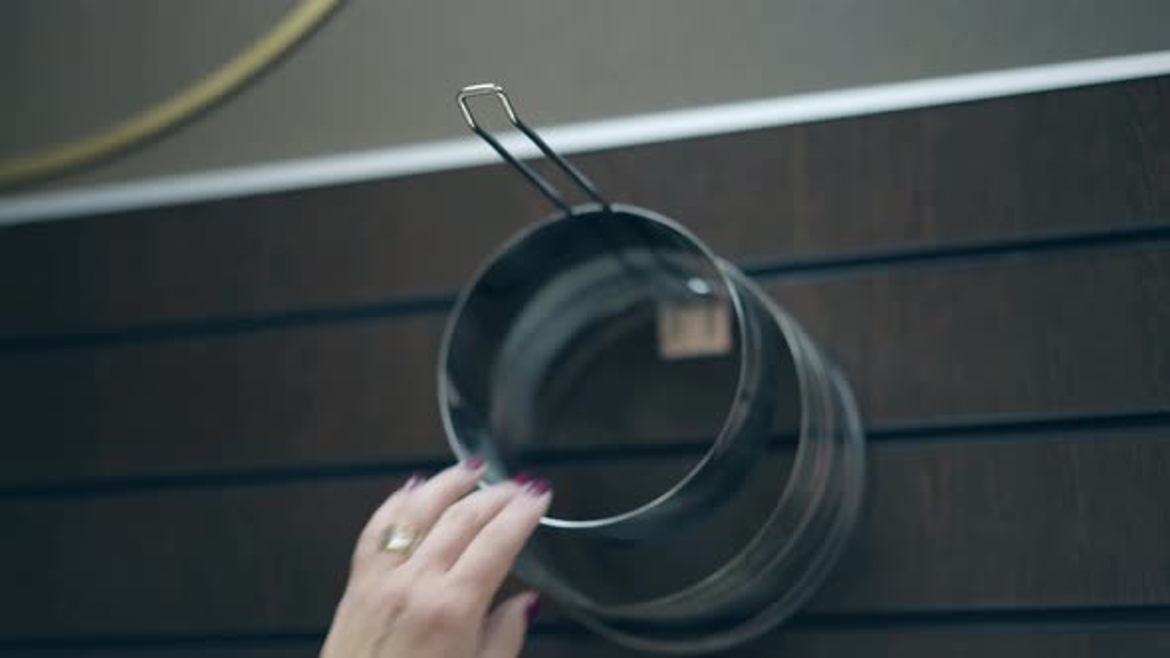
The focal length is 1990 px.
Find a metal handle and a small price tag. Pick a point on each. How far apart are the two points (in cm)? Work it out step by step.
Metal handle: pixel (534, 139), depth ≈ 89.3 cm
Small price tag: pixel (695, 328), depth ≈ 103.2 cm
Difference across the image ≈ 11.6 cm
Depth difference = 103.2 - 89.3 = 13.9 cm
Total distance = √(difference across the image² + depth difference²) = √(11.6² + 13.9²) = 18.1 cm
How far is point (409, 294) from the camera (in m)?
1.081
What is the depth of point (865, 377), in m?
0.997
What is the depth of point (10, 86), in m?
1.181
